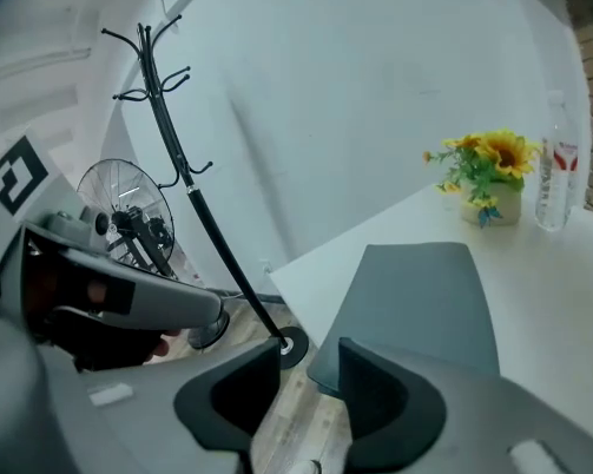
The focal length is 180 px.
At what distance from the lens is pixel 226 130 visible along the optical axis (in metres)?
0.84

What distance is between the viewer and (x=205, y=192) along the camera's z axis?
1.14 meters

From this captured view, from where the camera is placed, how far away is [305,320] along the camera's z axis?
0.20 metres

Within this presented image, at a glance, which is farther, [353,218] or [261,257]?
[261,257]

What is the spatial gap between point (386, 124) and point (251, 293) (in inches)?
36.51

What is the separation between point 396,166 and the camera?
602 mm

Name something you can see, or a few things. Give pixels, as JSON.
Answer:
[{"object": "clear plastic bottle", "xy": [553, 179]}]

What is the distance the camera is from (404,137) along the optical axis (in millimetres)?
542

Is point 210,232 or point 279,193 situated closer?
point 210,232

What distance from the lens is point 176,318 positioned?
8.8 cm

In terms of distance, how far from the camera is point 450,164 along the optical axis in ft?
0.84

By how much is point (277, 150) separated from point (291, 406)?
4.463ft

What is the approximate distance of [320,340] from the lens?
0.17 meters

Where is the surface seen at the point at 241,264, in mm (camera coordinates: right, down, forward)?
(-436, 214, 1358)

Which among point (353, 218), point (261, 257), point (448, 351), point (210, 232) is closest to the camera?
point (448, 351)

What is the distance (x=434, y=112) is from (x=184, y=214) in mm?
1747

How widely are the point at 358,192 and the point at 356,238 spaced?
44.9 centimetres

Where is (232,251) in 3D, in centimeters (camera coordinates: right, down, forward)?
(-48.6, 10.9, 131.9)
